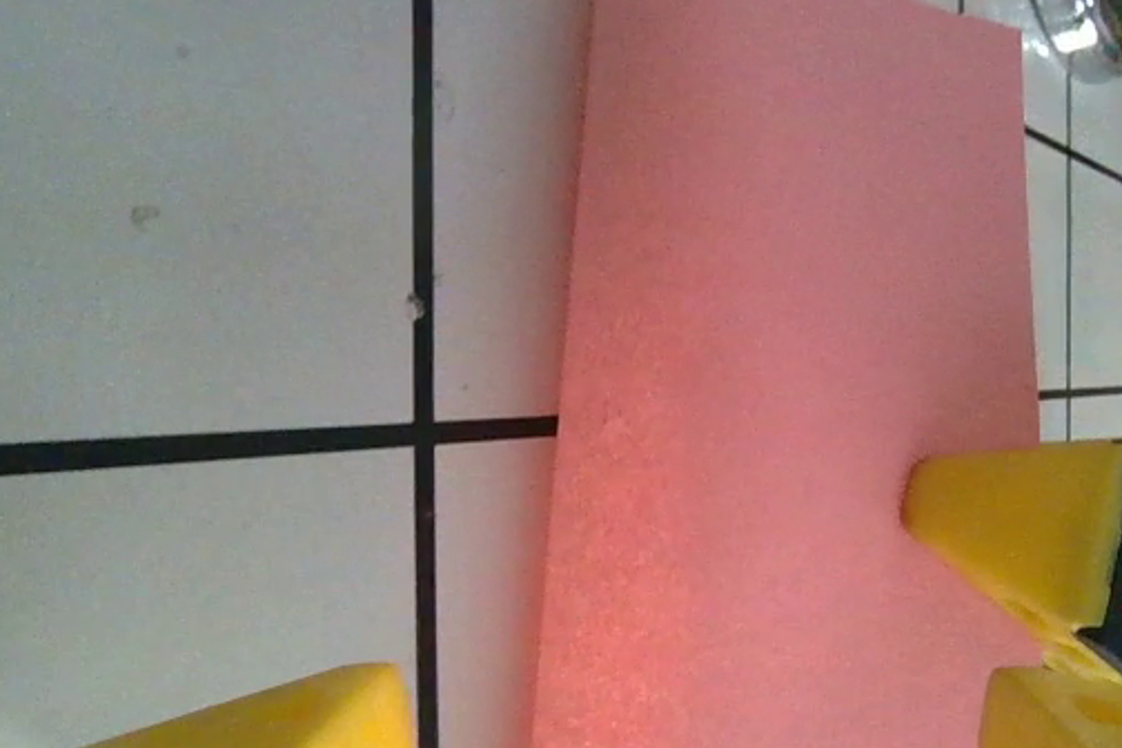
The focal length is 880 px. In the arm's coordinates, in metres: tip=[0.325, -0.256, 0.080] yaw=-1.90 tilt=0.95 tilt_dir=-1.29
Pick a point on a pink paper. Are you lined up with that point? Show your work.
Pink paper: pixel (800, 283)
Spot straight below the gripper: (363, 611)
Gap right in the image ≈ 0.070 m
Gap up in the image ≈ 0.056 m
Image right, in the arm's axes = (cos(yaw), sin(yaw)) = (cos(-1.90), sin(-1.90)) = (-0.323, -0.946)
Image up, in the arm's axes = (-sin(yaw), cos(yaw)) = (0.946, -0.323)
Move = gap right × image right + gap up × image up = 0.070 × (-0.323, -0.946) + 0.056 × (0.946, -0.323) = (0.030, -0.084) m
New position = tip + move = (0.325, -0.256) + (0.030, -0.084) = (0.355, -0.340) m
Length of the move = √(0.030² + (-0.084)²) = 0.089 m
Lined up (within 0.02 m)? 0.089 ≥ 0.02, so no
